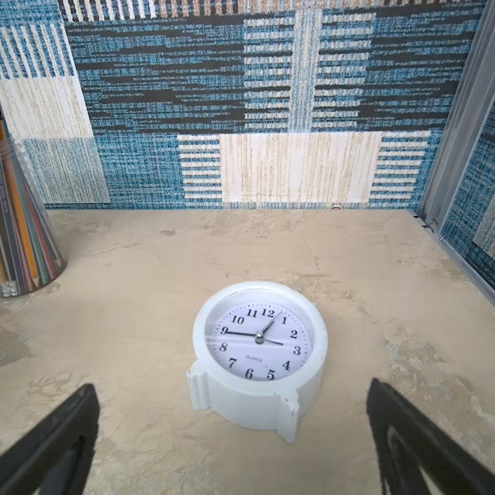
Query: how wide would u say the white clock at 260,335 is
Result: Probably around 9.9 centimetres.
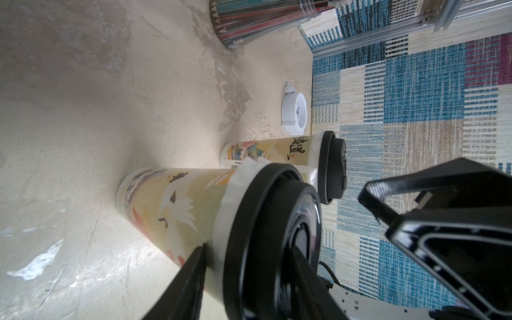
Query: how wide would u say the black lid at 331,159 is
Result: Probably around 3.2 centimetres.
